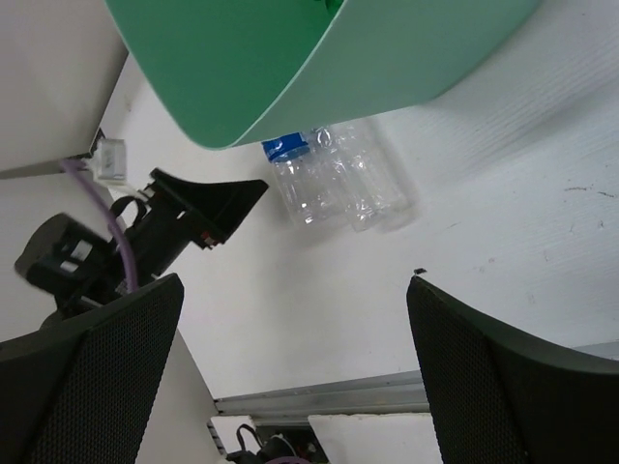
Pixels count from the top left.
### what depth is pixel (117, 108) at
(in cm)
80.6 centimeters.

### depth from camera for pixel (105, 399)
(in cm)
9.5 centimeters.

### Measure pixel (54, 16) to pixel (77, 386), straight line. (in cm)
71.3 centimeters.

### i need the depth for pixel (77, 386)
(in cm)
8.4 centimeters.

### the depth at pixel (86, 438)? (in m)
0.087 meters.

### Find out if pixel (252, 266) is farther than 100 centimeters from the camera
No.

